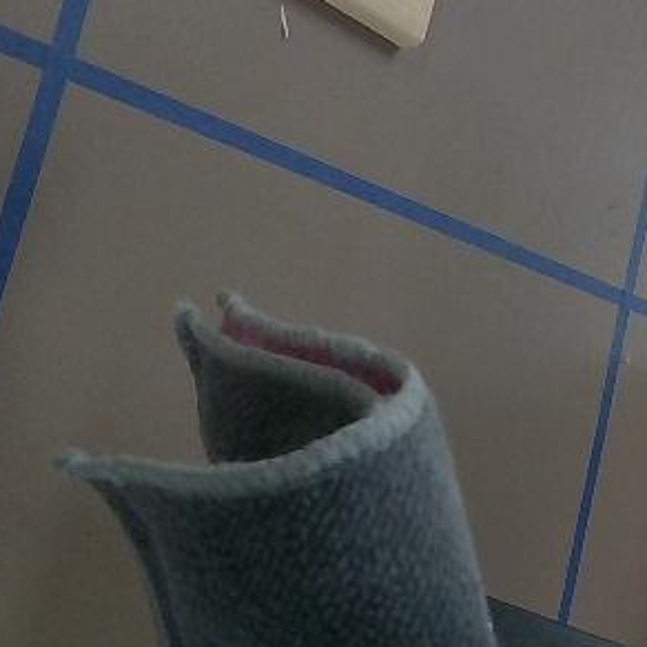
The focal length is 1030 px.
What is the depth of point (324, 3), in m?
0.494
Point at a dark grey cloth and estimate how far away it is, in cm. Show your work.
Position in the image: (306, 561)
Opposite edges: (148, 580), (460, 504)
Size in pixels = √((460 - 148)² + (580 - 504)²) = 321 px
Real size ≈ 5.8 cm
Distance = focal length · real size / size in pixels = 1030 · 5.8 / 321 = 18.6 cm
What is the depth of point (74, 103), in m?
0.414
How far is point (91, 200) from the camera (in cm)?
42.0
